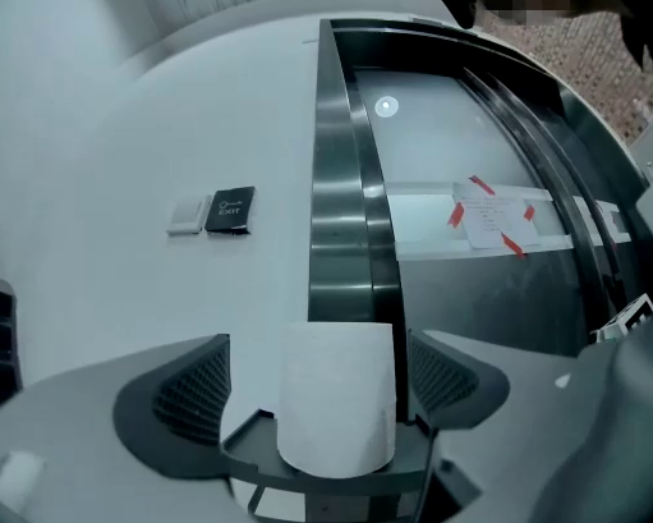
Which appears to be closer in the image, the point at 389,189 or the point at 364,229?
the point at 364,229

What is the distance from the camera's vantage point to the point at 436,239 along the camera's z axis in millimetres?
466

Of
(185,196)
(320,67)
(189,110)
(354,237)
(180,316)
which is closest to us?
(354,237)

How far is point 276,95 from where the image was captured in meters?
0.44

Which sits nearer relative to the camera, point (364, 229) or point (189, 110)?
point (364, 229)

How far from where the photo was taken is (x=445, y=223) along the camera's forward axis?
47.7 cm

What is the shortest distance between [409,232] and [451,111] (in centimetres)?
71.2

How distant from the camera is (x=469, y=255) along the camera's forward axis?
0.45m

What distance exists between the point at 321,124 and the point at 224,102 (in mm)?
433

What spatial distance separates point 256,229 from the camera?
0.31 meters

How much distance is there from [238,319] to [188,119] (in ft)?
2.18

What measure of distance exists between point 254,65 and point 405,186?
84.1 centimetres

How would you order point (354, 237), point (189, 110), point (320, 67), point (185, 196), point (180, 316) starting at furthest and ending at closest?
point (189, 110) → point (320, 67) → point (185, 196) → point (180, 316) → point (354, 237)

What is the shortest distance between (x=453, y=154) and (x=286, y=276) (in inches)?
27.61

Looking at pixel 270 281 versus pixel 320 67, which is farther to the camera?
pixel 320 67

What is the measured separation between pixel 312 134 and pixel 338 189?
20.0 cm

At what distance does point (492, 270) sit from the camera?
1.398 ft

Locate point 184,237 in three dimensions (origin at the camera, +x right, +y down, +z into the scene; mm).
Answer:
(-270, -41, 314)

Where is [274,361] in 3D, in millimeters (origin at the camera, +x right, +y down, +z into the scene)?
(-70, 138, 247)

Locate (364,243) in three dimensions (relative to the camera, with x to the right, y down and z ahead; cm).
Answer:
(4.8, -2.2, 23.7)

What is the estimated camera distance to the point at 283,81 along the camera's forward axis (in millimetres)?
471

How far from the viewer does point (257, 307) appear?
0.887ft

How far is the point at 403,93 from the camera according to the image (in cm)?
69.2
